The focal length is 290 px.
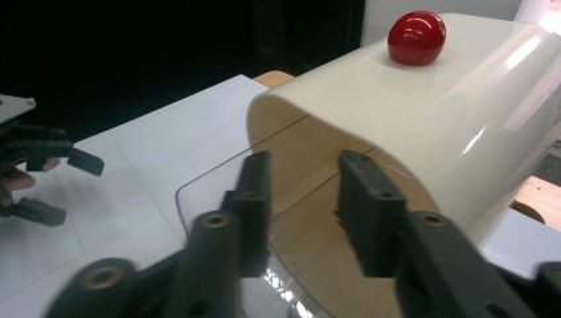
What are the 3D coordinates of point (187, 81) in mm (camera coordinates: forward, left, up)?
(1103, 356, 296)

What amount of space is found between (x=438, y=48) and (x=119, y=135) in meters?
0.51

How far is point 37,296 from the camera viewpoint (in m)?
0.29

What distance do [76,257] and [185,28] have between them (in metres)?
0.91

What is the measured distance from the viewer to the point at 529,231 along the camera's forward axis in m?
0.30

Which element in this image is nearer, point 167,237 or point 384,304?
point 384,304

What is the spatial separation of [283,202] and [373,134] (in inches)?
5.72

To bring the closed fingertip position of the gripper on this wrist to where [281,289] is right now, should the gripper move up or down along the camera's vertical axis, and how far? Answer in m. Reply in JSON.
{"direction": "down", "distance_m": 0.119}

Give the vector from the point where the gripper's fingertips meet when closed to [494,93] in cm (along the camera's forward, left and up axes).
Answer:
(1.0, -8.3, 3.4)

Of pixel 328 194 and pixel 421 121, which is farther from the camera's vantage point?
pixel 328 194

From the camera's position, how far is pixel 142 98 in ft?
3.27

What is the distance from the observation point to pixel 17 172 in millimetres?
332

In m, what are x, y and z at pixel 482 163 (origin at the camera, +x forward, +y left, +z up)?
(0.107, -0.076, -0.002)

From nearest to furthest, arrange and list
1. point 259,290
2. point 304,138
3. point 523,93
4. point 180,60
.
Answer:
1. point 523,93
2. point 304,138
3. point 259,290
4. point 180,60

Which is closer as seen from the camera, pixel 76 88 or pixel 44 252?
pixel 44 252

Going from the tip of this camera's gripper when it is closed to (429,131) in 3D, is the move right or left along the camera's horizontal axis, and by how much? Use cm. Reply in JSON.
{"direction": "right", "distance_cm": 4.6}

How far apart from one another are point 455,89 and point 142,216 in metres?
0.36

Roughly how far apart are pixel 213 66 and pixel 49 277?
1006mm

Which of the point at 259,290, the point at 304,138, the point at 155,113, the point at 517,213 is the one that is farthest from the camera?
the point at 155,113

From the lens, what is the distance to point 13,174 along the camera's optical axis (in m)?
0.33

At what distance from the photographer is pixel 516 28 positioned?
159mm

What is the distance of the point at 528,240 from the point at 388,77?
11.23 inches

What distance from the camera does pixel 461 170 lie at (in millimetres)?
102

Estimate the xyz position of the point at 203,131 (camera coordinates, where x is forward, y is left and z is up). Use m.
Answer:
(0.490, 0.131, 0.045)

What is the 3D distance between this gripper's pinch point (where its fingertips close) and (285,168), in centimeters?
10.2

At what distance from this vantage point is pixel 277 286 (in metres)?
0.28

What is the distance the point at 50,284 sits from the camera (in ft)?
0.98
